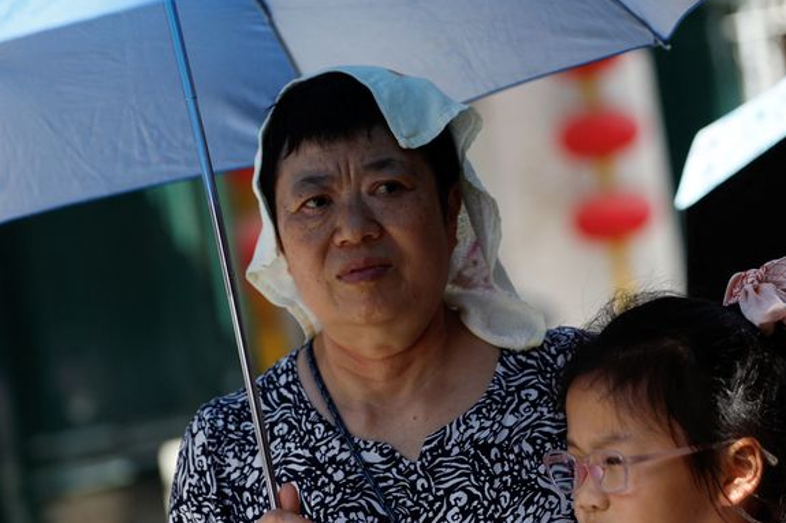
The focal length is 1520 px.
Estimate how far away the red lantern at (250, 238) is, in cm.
821.1
